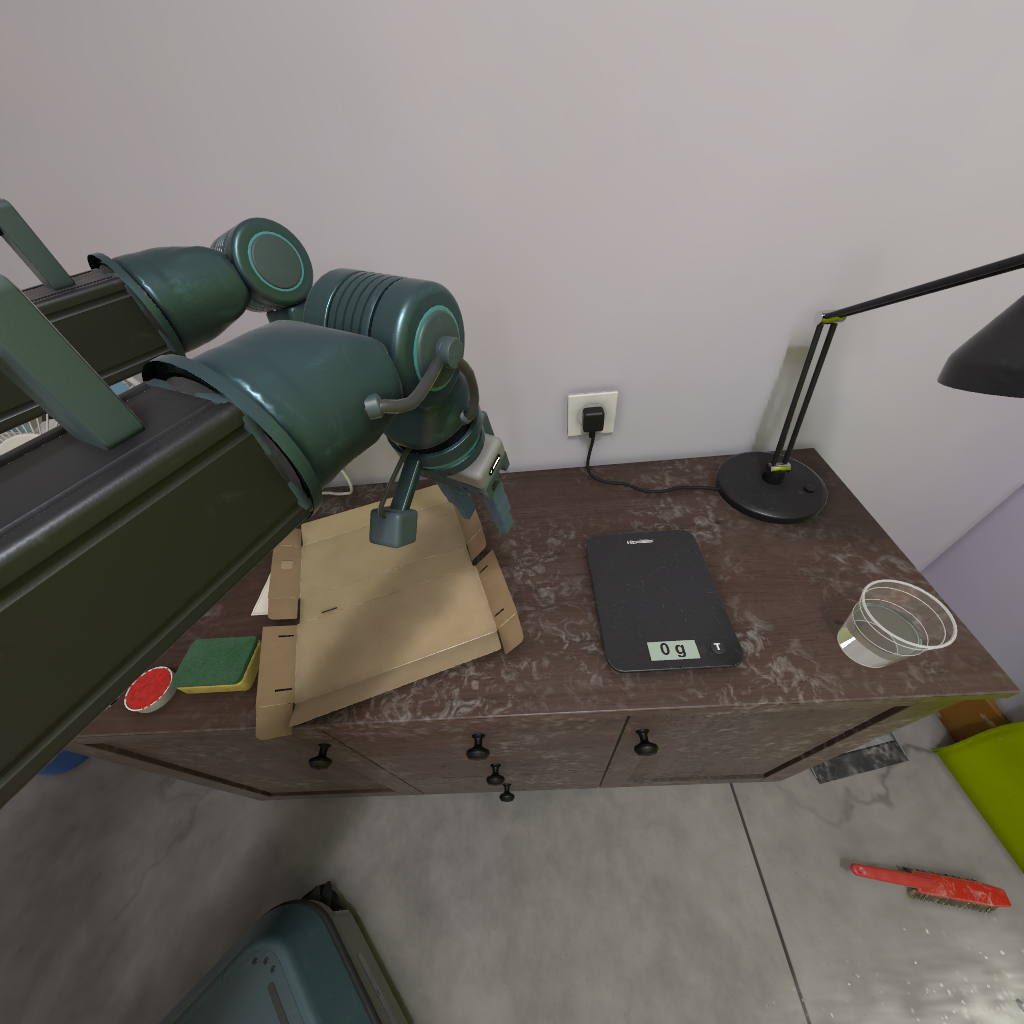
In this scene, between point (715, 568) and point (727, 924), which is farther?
point (727, 924)

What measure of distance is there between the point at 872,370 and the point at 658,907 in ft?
3.762

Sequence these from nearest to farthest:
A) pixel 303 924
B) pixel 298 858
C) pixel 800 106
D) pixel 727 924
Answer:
pixel 800 106 → pixel 303 924 → pixel 727 924 → pixel 298 858

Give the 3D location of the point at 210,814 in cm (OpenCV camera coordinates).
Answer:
(-80.3, 80.5, 106.0)

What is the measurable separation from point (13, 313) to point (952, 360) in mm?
544

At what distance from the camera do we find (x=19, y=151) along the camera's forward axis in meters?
0.439

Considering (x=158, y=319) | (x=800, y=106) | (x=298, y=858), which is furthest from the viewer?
(x=298, y=858)

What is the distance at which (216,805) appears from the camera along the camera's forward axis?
1072mm

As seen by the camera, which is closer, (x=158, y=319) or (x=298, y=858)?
(x=158, y=319)

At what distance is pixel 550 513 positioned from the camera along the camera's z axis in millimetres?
707

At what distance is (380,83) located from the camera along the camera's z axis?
406 millimetres

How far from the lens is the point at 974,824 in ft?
2.988

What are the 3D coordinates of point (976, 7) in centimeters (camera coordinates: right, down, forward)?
(44.1, -47.9, 37.8)

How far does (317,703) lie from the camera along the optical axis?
20.11 inches

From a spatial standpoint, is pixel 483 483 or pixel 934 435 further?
pixel 934 435

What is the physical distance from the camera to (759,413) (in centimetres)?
70.6

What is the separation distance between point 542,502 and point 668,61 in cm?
55.4

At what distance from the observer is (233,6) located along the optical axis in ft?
1.211

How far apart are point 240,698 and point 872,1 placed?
40.36 inches

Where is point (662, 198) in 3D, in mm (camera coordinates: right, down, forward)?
(181, -378, 480)

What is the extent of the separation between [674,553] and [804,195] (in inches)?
18.66

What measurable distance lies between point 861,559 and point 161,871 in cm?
166.1

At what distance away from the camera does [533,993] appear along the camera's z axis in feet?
2.632
